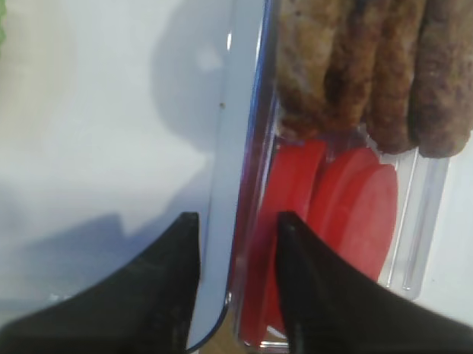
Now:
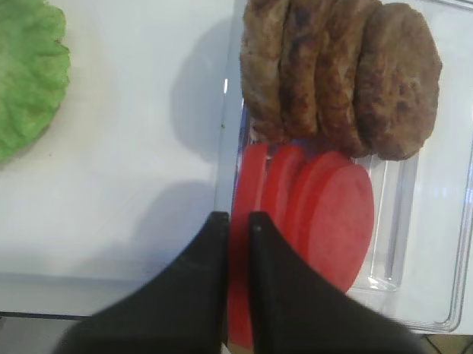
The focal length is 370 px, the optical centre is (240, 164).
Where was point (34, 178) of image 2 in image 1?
out of view
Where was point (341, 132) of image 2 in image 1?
[390, 128]
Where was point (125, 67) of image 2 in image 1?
[88, 20]
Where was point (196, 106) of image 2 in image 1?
[188, 79]
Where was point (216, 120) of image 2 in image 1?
[213, 98]
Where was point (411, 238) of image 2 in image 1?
[433, 243]
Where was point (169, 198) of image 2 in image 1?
[150, 200]
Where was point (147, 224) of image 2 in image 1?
[121, 234]
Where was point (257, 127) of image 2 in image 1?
[288, 121]
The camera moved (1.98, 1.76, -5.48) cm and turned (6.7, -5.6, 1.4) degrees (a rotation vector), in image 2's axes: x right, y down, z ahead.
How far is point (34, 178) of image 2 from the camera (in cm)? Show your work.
Match in image 1: out of view, so can't triangulate
Depth: about 22.3 cm
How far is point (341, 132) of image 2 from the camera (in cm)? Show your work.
Match in image 1: (390, 128)
Lens distortion: small
Corrected for the turn = (390, 128) rotated by (-6.7, 5.6, -1.4) degrees = (433, 167)
Shift in x = 433 - 341 = 92 px
Pixels from centre = 433 - 240 = 193 px
Depth = (focal length * move right - pixels from centre * move ahead) / shift = (370 * 1.98 - 193 * (-5.48)) / 92 = (732.6 - (-1057.64)) / 92 = 1790.24 / 92 = 19.5 cm
